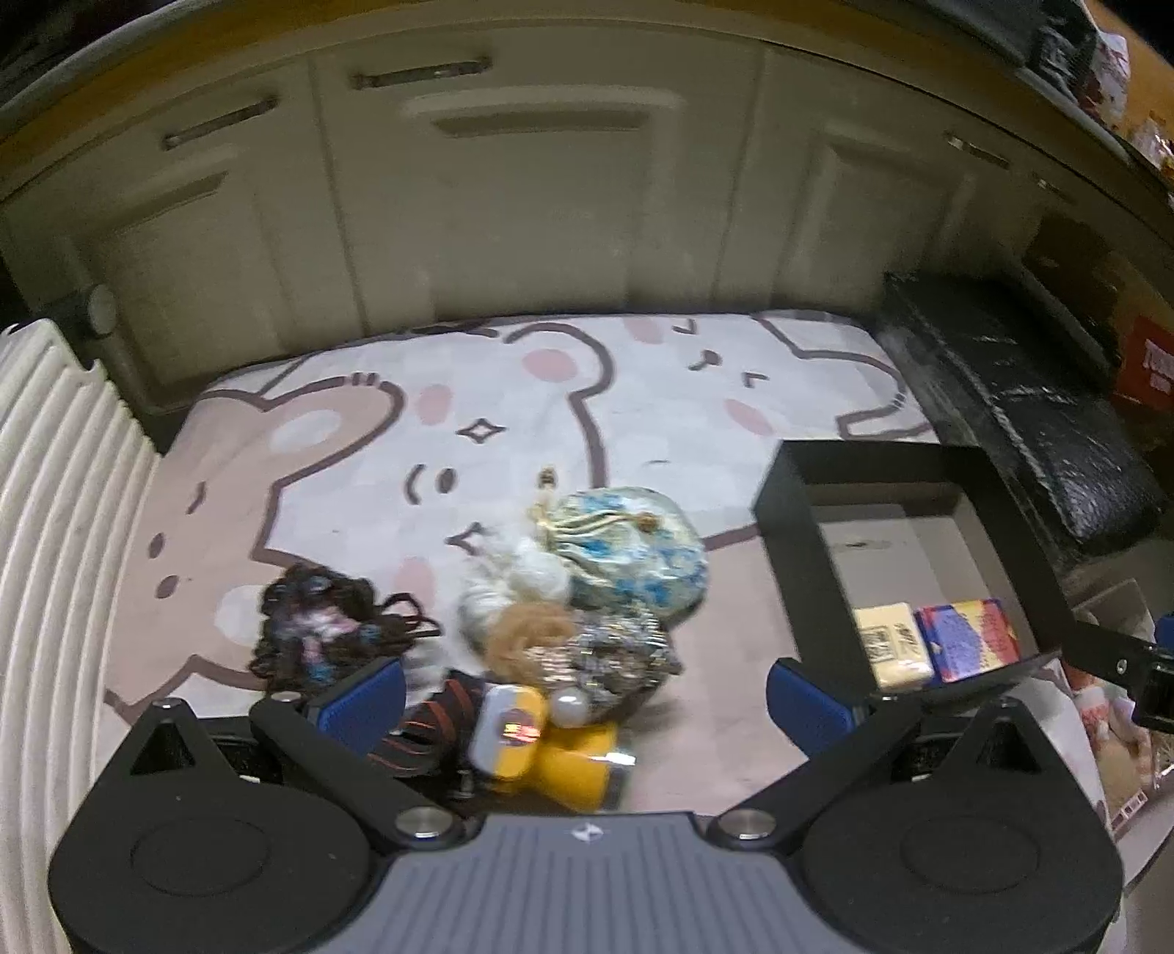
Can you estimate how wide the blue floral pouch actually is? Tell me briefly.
Around 10.5 centimetres, I'd say.
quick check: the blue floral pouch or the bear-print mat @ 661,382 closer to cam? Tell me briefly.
It looks like the blue floral pouch is nearer.
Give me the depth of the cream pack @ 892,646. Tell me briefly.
The camera is 28.7 centimetres from the cream pack @ 892,646.
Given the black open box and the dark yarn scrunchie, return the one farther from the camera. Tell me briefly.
It would be the black open box.
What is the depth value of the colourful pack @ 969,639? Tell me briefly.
Roughly 29.8 centimetres.
